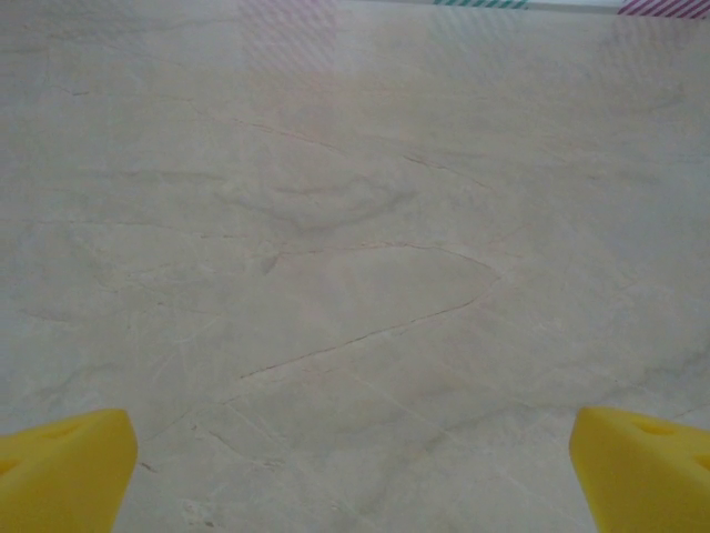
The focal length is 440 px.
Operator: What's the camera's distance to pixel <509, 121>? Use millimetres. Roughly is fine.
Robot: 270mm
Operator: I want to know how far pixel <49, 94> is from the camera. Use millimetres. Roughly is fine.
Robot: 257mm
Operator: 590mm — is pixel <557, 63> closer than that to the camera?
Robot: yes
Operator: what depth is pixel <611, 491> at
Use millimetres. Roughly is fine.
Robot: 81mm
